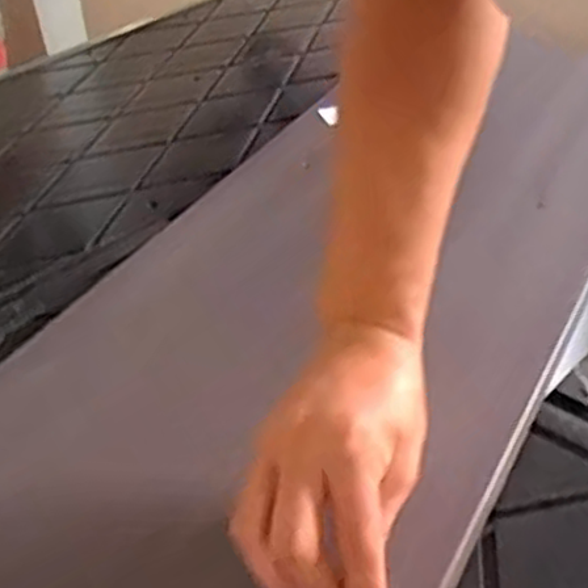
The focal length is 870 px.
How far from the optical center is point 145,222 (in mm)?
811

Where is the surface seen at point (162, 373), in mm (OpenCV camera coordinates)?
(-95, 55, 630)

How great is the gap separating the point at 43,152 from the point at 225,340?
401 mm

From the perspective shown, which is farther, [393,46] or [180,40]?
[180,40]

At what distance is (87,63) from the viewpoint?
44.32 inches

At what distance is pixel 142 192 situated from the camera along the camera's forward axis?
2.800 ft

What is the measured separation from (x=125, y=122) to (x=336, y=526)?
2.215 feet

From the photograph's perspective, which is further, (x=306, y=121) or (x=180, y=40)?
(x=180, y=40)

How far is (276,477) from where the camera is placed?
41.8 cm

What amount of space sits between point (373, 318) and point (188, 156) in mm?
495

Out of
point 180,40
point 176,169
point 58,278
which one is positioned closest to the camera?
point 58,278

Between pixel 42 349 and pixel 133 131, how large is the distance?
0.40 meters

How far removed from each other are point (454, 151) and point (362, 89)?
6.0 centimetres

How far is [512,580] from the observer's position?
0.47m

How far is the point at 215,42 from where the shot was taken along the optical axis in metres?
1.16

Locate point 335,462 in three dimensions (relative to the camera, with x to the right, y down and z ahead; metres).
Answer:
(0.019, 0.076, 0.410)

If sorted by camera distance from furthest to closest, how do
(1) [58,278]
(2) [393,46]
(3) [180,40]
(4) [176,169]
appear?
(3) [180,40] → (4) [176,169] → (1) [58,278] → (2) [393,46]

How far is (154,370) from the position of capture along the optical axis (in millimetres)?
630

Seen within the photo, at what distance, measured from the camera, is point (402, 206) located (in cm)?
45.7

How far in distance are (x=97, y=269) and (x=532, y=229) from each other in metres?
0.37

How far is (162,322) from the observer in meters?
0.68

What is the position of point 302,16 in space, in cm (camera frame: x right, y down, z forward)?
(1.2, -40.4, 122.5)
